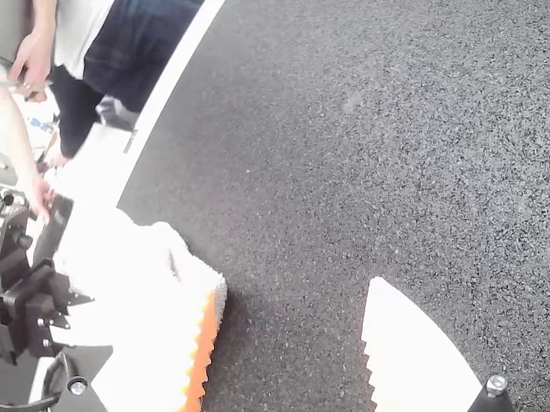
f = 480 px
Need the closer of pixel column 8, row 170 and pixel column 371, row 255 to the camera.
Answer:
Pixel column 371, row 255
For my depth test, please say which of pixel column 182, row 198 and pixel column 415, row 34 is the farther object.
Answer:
Pixel column 182, row 198
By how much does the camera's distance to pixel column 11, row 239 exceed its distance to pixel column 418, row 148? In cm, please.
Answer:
11.7 cm
